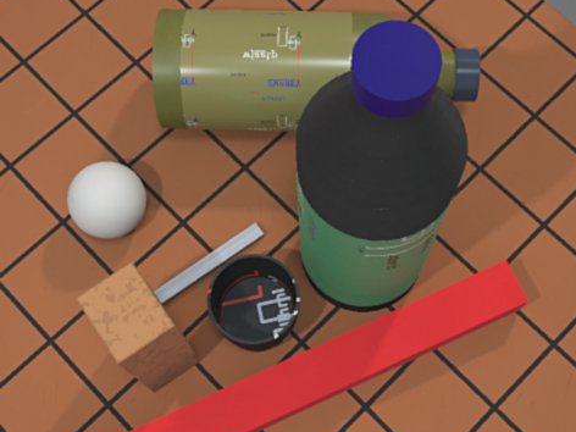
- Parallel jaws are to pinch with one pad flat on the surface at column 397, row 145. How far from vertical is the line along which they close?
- About 63 degrees
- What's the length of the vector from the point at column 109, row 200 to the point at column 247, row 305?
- About 9.4 centimeters
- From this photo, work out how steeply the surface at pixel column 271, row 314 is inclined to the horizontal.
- About 0 degrees
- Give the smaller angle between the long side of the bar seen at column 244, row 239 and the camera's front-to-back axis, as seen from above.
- About 59 degrees
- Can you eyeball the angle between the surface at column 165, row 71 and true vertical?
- About 59 degrees
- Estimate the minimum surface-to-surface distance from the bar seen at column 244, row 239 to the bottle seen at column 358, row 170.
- About 2.2 centimeters
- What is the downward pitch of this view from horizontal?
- About 71 degrees
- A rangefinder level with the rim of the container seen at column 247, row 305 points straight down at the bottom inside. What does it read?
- About 3.3 centimeters
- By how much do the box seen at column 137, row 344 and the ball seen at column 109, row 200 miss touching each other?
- About 4.4 centimeters
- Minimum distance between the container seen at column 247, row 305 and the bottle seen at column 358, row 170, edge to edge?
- About 1.0 centimeters
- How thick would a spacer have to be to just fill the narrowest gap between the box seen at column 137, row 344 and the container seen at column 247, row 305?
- About 1.6 centimeters
